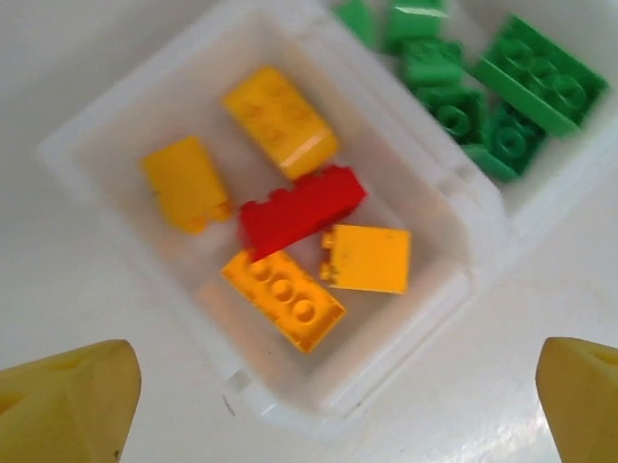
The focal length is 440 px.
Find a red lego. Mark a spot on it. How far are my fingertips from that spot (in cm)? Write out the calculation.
Where the fingertips would meet: pixel (337, 362), depth ~ 9.4 cm
Red lego: pixel (325, 196), depth ~ 21.5 cm
Ahead = object depth - fingertip depth = 21.5 - 9.4 = 12.1 cm
Right of the fingertips ~ -0.4 cm
Down from the fingertips ~ -3.6 cm
Total distance = sqrt(ahead**2 + right**2 + down**2) = sqrt(12.1**2 + (-0.4)**2 + (-3.6)**2) = 12.6 cm
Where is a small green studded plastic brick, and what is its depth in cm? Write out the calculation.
Pixel: (533, 74)
Opposite edges: (491, 45), (587, 113)
Span in pixels = sqrt((587 - 491)**2 + (113 - 45)**2) = 118 px
Actual span ~ 6.0 cm
Depth = focal length * actual span / span in pixels = 440 * 6.0 / 118 = 22.4 cm
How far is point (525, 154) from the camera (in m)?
0.24
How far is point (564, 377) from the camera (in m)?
0.08
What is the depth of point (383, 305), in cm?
23.7
